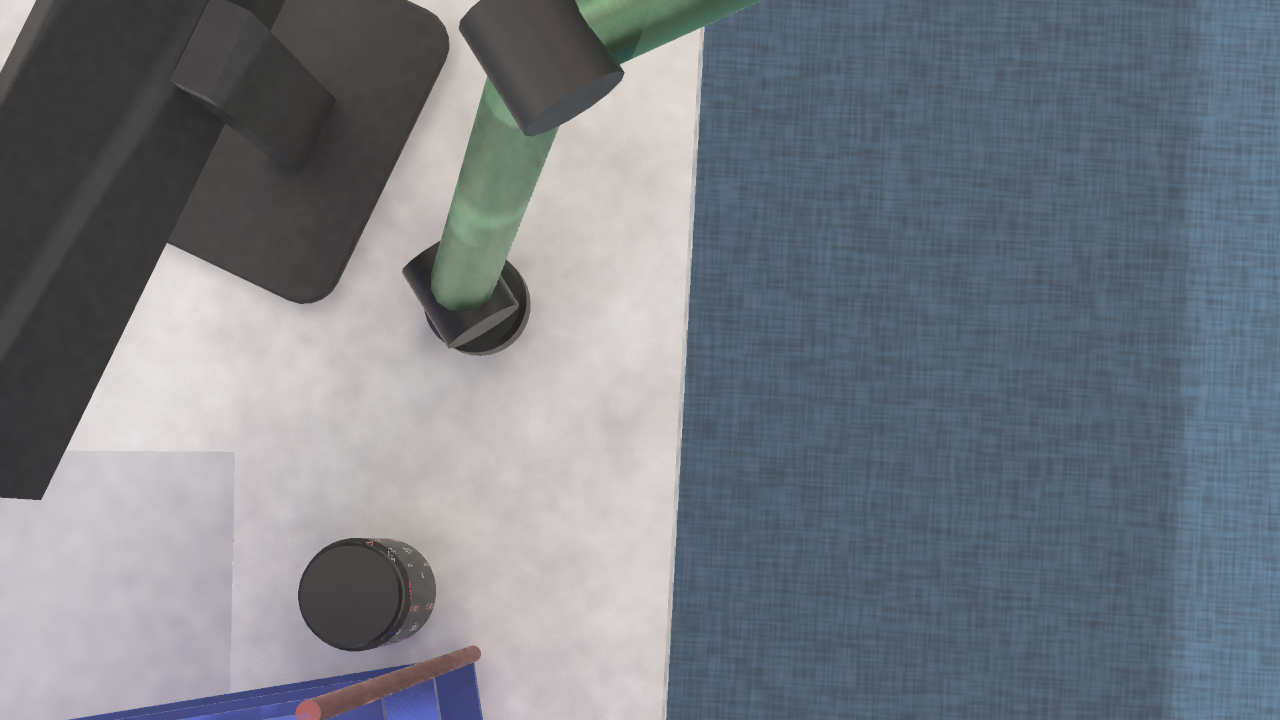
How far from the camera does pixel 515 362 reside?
162.5 centimetres

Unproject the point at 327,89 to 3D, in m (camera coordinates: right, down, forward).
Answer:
(-0.213, -0.184, 1.637)

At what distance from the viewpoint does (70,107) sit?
1.241 meters

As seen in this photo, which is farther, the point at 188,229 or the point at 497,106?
the point at 188,229

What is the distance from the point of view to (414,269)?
4.939 ft

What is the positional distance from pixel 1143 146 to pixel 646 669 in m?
0.969

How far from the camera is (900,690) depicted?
7.565 ft

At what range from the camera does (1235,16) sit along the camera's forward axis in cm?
233.9

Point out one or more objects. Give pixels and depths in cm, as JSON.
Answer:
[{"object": "jar", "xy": [366, 593], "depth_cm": 148.0}]

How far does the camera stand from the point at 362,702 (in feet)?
3.760

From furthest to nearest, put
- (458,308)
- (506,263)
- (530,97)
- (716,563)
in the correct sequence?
(716,563), (506,263), (458,308), (530,97)

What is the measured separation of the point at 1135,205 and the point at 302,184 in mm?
996

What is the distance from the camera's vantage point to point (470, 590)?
161.5 centimetres

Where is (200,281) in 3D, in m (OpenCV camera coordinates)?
(-0.300, -0.054, 1.641)

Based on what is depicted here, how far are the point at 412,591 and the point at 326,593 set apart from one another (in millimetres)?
56

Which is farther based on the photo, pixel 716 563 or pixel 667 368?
pixel 716 563

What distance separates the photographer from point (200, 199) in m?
1.635

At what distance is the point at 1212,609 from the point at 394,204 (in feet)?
3.382
